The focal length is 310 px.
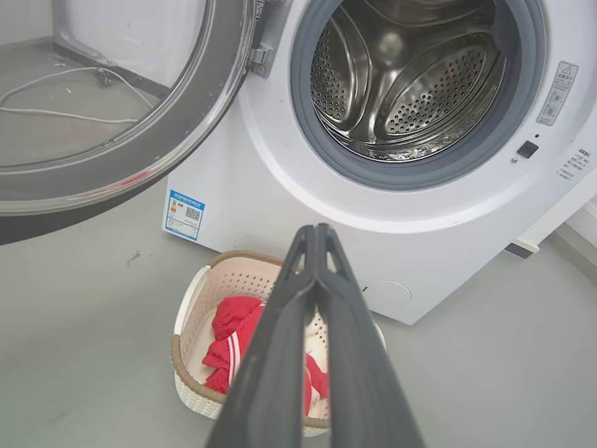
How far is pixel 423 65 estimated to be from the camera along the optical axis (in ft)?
2.336

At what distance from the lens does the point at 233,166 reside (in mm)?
525

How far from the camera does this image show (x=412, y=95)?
2.483 feet

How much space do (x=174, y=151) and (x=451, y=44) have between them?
689 mm

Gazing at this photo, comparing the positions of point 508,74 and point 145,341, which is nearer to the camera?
point 508,74

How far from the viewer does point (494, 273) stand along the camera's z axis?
1060 mm

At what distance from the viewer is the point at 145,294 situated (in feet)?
1.918

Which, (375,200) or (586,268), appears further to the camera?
(586,268)

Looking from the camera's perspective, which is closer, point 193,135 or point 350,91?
point 193,135

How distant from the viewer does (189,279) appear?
0.633 m

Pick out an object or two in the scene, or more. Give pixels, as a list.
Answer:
- white cable (50, 113)

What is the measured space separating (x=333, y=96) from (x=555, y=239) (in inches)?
56.09

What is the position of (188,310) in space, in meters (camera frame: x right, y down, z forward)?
(-0.151, 0.120, 0.435)

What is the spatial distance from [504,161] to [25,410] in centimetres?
76.7

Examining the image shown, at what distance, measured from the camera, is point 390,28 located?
2.202 feet

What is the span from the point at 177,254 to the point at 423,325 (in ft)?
2.021

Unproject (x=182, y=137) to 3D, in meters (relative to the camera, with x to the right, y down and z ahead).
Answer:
(-0.122, -0.092, 0.329)

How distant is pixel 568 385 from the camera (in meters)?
0.785
